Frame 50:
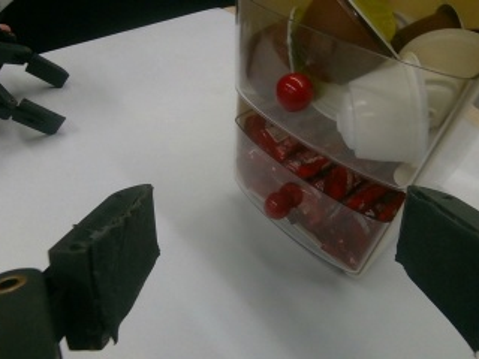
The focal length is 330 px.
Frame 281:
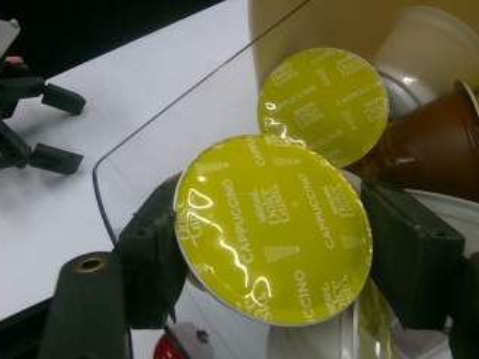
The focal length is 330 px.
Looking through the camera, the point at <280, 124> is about 13.1 centimetres away.
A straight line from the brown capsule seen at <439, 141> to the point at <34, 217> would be 30.7 centimetres long.
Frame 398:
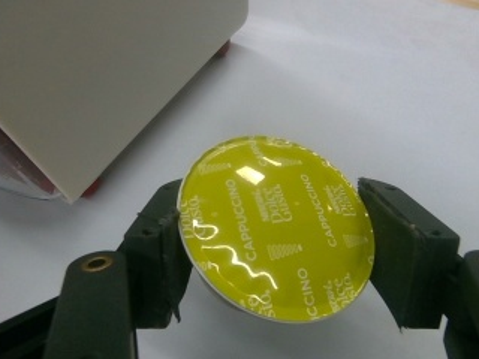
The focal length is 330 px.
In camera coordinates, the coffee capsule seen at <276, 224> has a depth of 8.7 centimetres.
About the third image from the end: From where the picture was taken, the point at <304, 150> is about 18.3 centimetres away.
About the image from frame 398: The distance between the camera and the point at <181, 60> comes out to 17.1 centimetres.
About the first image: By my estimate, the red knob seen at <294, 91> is 15.5 centimetres from the camera.
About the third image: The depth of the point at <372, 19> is 23.9 centimetres.
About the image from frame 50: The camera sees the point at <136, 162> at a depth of 30.6 centimetres.
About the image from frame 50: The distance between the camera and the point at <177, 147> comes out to 32.2 centimetres.
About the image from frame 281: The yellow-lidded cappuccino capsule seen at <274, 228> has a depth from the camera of 8.5 centimetres.
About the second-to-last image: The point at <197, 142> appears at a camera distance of 32.4 centimetres.
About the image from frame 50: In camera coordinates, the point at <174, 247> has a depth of 24.6 centimetres.
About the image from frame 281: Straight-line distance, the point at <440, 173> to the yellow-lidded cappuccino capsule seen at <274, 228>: 5.9 centimetres.
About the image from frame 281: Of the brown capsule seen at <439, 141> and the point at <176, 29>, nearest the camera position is the brown capsule seen at <439, 141>.
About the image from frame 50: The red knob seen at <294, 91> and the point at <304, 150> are 3.9 centimetres apart.
